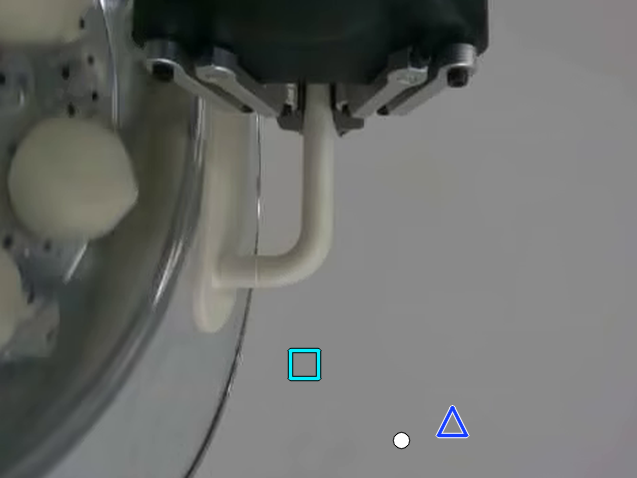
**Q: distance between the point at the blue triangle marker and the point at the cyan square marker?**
Just about 17.4 centimeters.

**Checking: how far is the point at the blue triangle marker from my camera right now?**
Maybe 48.2 centimeters.

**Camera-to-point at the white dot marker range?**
Somewhere near 48.4 centimeters.

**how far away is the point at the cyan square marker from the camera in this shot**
Depth: 50.5 centimeters.

